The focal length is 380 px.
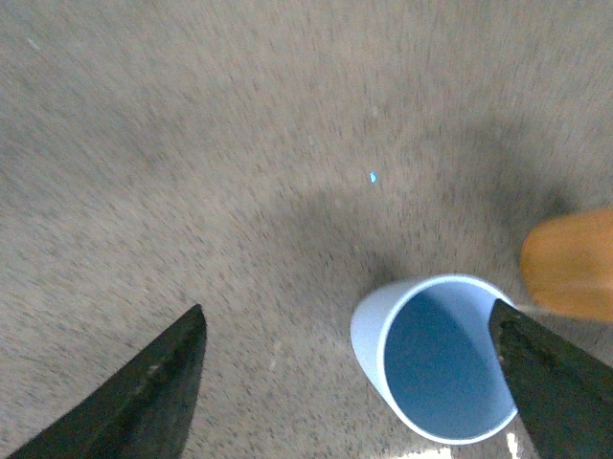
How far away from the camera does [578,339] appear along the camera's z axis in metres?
0.299

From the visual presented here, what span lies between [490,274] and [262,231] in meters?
0.179

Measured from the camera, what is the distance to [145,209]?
26.7cm

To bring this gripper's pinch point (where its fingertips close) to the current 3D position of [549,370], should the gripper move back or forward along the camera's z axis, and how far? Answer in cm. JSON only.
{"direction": "back", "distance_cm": 2.2}

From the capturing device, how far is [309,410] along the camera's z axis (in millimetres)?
261

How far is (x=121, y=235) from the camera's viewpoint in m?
0.262

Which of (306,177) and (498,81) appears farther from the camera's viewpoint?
(498,81)

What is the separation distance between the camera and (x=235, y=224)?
0.899 feet

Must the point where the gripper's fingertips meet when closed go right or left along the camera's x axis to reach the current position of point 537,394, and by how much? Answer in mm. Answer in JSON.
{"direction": "right", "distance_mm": 42}

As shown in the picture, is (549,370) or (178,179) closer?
(549,370)

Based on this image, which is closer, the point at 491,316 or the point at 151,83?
the point at 491,316

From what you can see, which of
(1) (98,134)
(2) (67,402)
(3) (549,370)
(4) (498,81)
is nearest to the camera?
(3) (549,370)

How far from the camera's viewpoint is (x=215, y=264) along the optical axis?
0.879 ft

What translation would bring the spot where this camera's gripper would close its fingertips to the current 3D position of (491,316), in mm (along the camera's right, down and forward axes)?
(41, 1, 1)

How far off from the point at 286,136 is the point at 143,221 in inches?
4.77

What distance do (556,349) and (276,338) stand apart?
205 millimetres

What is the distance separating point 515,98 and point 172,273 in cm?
31.4

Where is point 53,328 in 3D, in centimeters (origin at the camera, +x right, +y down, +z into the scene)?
(-16.5, 6.1, 24.7)

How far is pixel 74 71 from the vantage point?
27.7 centimetres

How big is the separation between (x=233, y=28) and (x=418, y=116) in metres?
0.163

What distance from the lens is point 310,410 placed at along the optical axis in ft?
0.857

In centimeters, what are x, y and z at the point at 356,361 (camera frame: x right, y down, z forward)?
(3.6, 9.0, 27.1)

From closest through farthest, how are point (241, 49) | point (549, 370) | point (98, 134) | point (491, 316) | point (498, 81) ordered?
1. point (549, 370)
2. point (491, 316)
3. point (98, 134)
4. point (241, 49)
5. point (498, 81)

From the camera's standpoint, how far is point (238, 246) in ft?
0.893

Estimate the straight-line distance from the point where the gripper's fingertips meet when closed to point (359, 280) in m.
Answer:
0.182

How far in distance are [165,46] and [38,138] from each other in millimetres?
113

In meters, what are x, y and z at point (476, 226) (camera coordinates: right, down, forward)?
(0.134, -0.007, 0.300)
